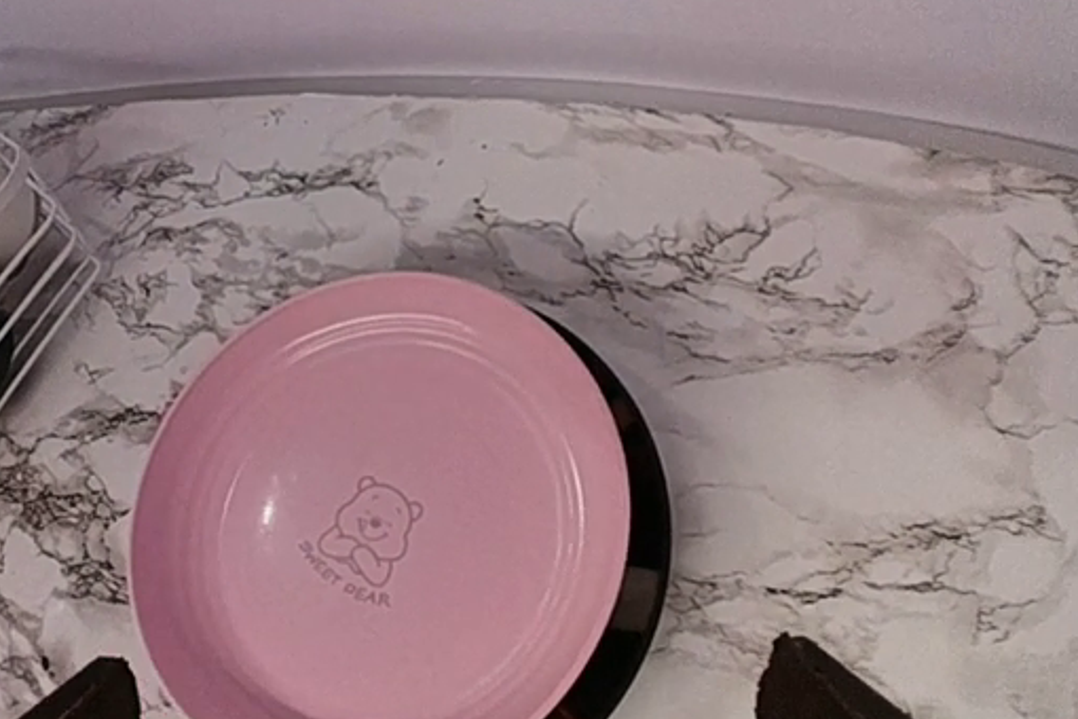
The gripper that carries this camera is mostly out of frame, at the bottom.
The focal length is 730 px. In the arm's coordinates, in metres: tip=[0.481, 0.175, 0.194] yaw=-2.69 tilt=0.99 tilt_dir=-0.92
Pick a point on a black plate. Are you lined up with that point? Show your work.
Black plate: at (607, 677)
Where the gripper would land if it went straight down: (568, 694)
Error right in the picture: about 0.009 m
Error up in the picture: about 0.005 m
Picture right, in the arm's axes = (cos(yaw), sin(yaw)) = (cos(-2.69), sin(-2.69)) = (-0.900, -0.436)
Picture up, in the arm's axes = (-sin(yaw), cos(yaw)) = (0.436, -0.900)
Move = error right * picture right + error up * picture up = 0.009 * (-0.900, -0.436) + 0.005 * (0.436, -0.900) = (-0.006, -0.008) m
Goal = tip + move = (0.481, 0.175) + (-0.006, -0.008) = (0.475, 0.167) m
Length of the move = sqrt((-0.006)^2 + (-0.008)^2) = 0.010 m
Lined up (within 0.02 m)? 0.010 < 0.02, so yes
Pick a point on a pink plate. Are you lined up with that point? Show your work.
Pink plate: at (381, 531)
Where the gripper would land if it went straight down: (568, 694)
Error right in the picture: about -0.071 m
Error up in the picture: about 0.063 m
Picture right, in the arm's axes = (cos(yaw), sin(yaw)) = (cos(-2.69), sin(-2.69)) = (-0.900, -0.436)
Picture up, in the arm's axes = (-sin(yaw), cos(yaw)) = (0.436, -0.900)
Move = error right * picture right + error up * picture up = -0.071 * (-0.900, -0.436) + 0.063 * (0.436, -0.900) = (0.091, -0.026) m
Goal = tip + move = (0.481, 0.175) + (0.091, -0.026) = (0.572, 0.149) m
Length of the move = sqrt(0.091^2 + (-0.026)^2) = 0.095 m
Lined up (within 0.02 m)? 0.095 >= 0.02, so no
